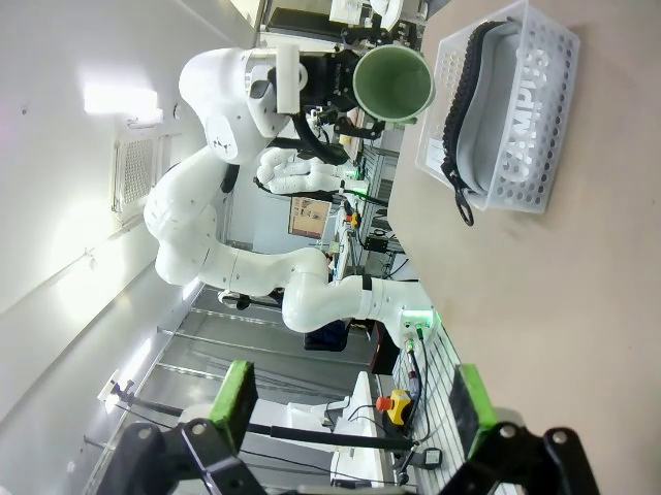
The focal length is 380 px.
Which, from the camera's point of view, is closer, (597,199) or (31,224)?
(597,199)

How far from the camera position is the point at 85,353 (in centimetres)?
246.7

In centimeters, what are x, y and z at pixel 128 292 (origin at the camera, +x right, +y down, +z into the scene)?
(-175.1, 29.7, 306.2)

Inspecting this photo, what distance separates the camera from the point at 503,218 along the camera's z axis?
491mm

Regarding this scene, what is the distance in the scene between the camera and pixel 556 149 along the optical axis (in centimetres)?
32.8

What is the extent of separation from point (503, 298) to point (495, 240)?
9.4 cm

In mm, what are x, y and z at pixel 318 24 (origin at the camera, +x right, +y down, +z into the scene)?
(-70, -2965, 4120)

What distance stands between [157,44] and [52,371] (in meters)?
2.874

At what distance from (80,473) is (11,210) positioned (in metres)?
2.104

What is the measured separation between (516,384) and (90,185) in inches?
112.28

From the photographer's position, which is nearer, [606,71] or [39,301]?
[606,71]

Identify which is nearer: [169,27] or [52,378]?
[52,378]

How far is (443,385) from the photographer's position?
69.8 cm

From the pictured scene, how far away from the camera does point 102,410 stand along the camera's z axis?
104.58 inches

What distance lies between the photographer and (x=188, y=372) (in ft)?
10.780

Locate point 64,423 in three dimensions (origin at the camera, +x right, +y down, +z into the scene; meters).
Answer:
(-1.948, 1.233, 2.161)

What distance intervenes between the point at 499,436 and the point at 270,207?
15.238ft

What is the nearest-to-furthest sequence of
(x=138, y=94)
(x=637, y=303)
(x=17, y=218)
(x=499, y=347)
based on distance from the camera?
(x=637, y=303), (x=499, y=347), (x=17, y=218), (x=138, y=94)

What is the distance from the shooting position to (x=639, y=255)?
0.688 feet

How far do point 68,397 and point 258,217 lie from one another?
10.187 feet

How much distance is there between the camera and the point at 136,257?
314.7 cm

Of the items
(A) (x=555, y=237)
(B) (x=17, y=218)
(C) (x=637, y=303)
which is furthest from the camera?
(B) (x=17, y=218)

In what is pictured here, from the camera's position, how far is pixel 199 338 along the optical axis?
143.12 inches
